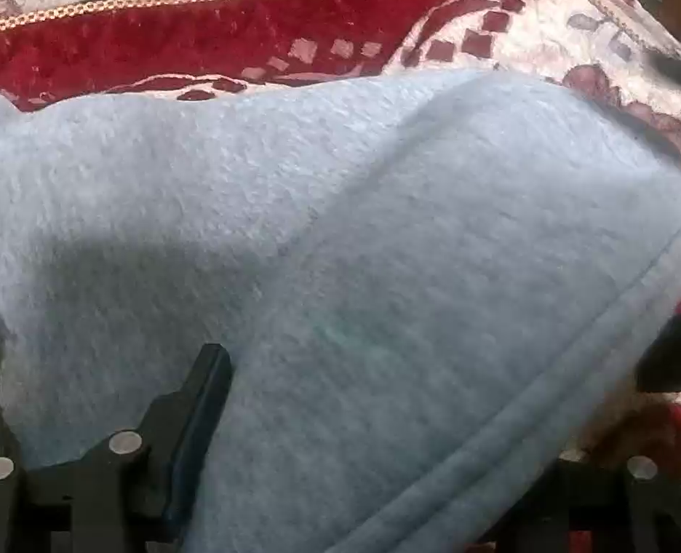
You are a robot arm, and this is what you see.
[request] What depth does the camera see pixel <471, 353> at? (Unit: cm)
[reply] Close to 7.0 cm.
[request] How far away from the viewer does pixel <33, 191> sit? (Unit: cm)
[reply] It's about 12.2 cm away.
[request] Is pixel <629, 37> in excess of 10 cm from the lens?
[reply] yes
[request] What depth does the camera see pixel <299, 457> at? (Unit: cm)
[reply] About 7.3 cm.
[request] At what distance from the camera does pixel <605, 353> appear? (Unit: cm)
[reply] 6.4 cm.
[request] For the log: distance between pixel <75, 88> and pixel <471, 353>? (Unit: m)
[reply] The distance is about 0.307 m.
